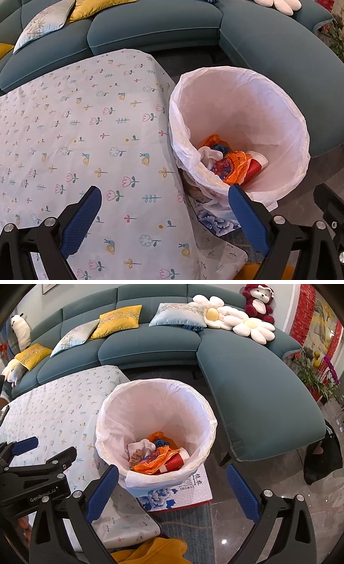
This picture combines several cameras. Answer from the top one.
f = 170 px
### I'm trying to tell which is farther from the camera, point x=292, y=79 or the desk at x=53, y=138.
It's point x=292, y=79.

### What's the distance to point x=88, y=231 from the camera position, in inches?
About 7.3 in from the camera.

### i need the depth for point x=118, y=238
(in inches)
About 7.2 in.

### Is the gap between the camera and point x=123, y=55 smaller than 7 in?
no

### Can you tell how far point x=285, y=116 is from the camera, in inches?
Its depth is about 10.9 in.

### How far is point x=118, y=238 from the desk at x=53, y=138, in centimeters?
Best guess: 21.6 cm.

